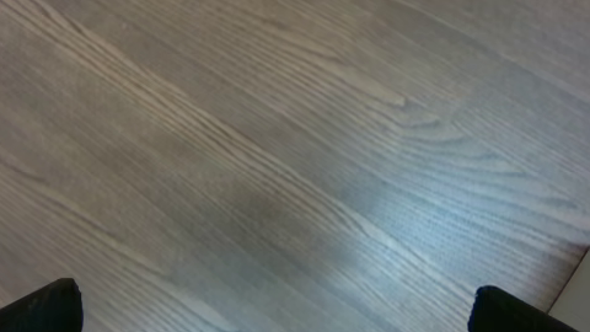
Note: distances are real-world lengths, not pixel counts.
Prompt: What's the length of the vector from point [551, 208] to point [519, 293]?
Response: Around 8.6 cm

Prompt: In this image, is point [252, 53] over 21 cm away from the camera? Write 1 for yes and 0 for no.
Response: 1

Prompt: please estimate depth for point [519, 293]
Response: Around 38.4 cm

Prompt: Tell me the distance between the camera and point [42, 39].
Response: Around 44.2 cm

